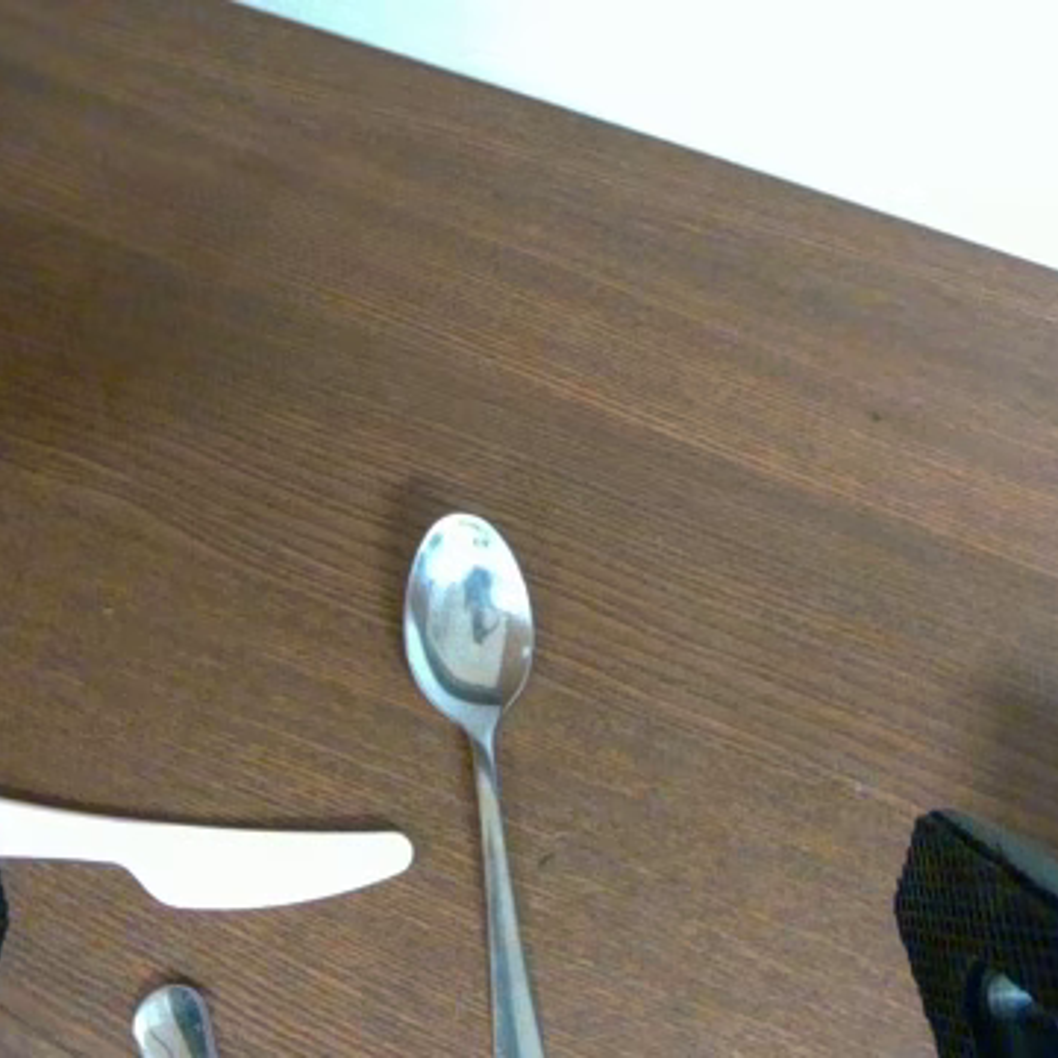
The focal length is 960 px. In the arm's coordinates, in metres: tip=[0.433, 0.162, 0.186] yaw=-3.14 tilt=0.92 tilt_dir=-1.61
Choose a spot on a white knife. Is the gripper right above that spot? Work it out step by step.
White knife: at (210, 868)
Going straight down, the gripper lands at: (414, 960)
Gap right in the image ≈ -0.059 m
Gap up in the image ≈ 0.024 m
Image right, in the arm's axes = (cos(yaw), sin(yaw)) = (cos(-3.14), sin(-3.14)) = (-1.000, -0.002)
Image up, in the arm's axes = (-sin(yaw), cos(yaw)) = (0.002, -1.000)
Move = gap right × image right + gap up × image up = -0.059 × (-1.000, -0.002) + 0.024 × (0.002, -1.000) = (0.059, -0.024) m
New position = tip + move = (0.433, 0.162) + (0.059, -0.024) = (0.492, 0.138) m
Length of the move = √(0.059² + (-0.024)²) = 0.064 m
Lined up (within 0.02 m)? 0.064 ≥ 0.02, so no
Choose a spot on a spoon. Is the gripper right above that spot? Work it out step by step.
Spoon: at (465, 598)
Going straight down, the gripper lands at: (414, 960)
Gap right in the image ≈ 0.013 m
Gap up in the image ≈ 0.102 m
Image right, in the arm's axes = (cos(yaw), sin(yaw)) = (cos(-3.14), sin(-3.14)) = (-1.000, -0.002)
Image up, in the arm's axes = (-sin(yaw), cos(yaw)) = (0.002, -1.000)
Move = gap right × image right + gap up × image up = 0.013 × (-1.000, -0.002) + 0.102 × (0.002, -1.000) = (-0.013, -0.102) m
New position = tip + move = (0.433, 0.162) + (-0.013, -0.102) = (0.420, 0.060) m
Length of the move = √((-0.013)² + (-0.102)²) = 0.103 m
Lined up (within 0.02 m)? 0.103 ≥ 0.02, so no
